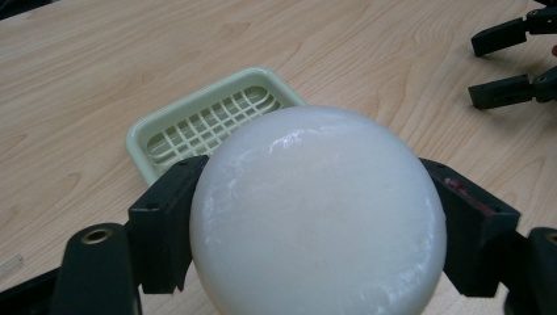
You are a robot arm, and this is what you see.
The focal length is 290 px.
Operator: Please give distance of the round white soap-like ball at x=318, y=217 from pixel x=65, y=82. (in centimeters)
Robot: 29.3 cm
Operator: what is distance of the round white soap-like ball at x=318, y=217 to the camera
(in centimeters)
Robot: 6.7 cm
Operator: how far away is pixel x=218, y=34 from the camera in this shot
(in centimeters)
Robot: 30.0 cm
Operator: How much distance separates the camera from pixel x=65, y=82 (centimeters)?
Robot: 25.9 cm
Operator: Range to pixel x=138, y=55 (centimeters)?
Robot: 28.0 cm
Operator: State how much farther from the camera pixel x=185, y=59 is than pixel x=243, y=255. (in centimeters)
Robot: 21.4 cm
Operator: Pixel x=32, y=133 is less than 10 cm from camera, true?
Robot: nope
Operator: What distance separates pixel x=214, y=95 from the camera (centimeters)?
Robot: 21.9 cm
